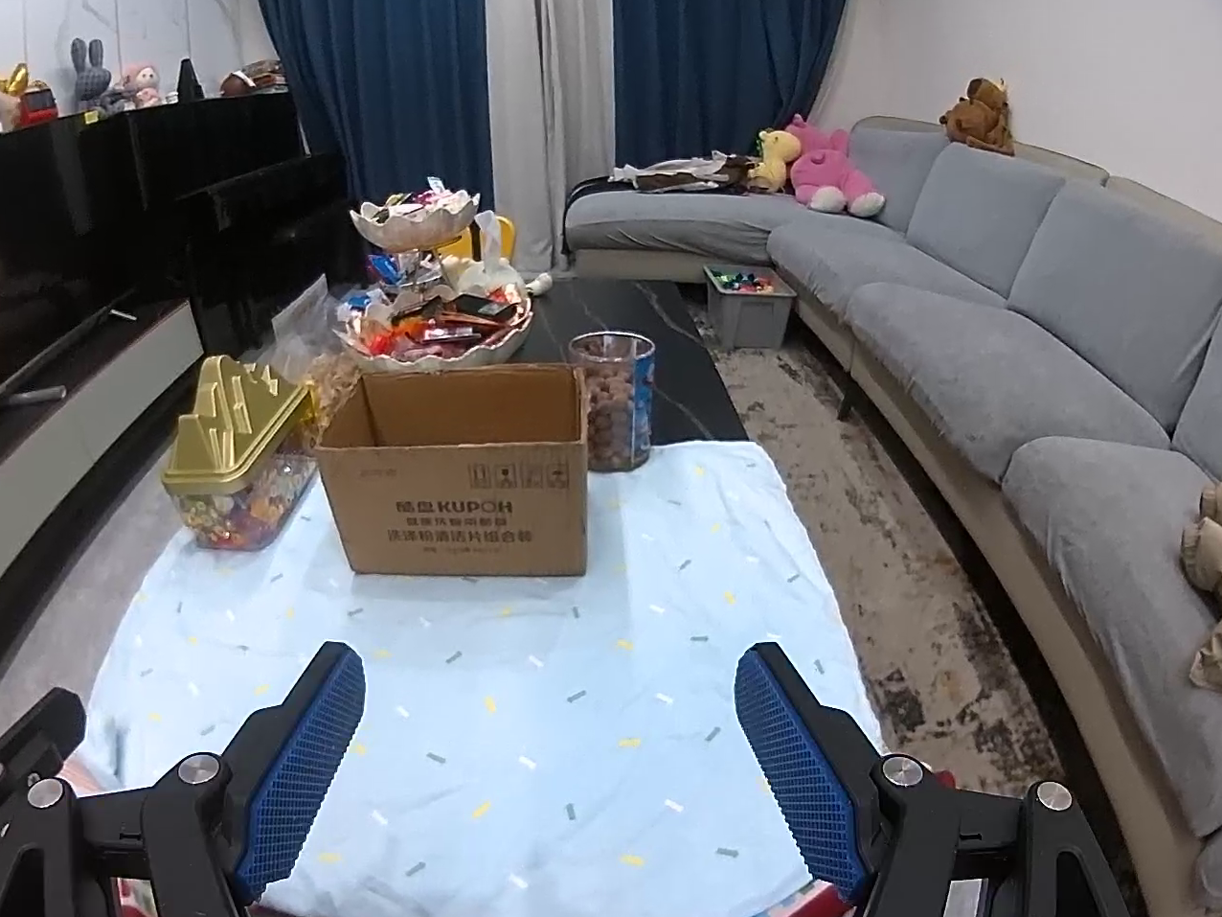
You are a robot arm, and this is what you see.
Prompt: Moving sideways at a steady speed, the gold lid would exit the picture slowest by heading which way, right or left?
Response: Right

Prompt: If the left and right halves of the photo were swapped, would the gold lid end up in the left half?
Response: No

